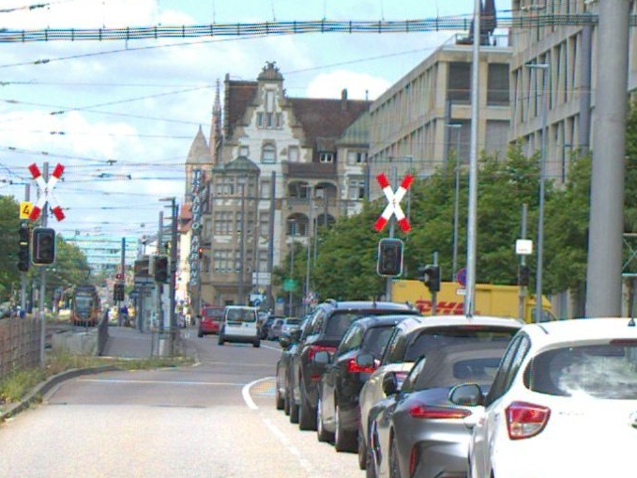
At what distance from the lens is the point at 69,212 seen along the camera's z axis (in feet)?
225

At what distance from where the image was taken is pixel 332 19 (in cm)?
5865

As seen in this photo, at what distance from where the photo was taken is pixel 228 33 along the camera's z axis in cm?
5886

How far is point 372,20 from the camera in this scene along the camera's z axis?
5866cm

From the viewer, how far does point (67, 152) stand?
68.9 meters

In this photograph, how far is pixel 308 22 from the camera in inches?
2314

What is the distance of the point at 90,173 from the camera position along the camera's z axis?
226 ft
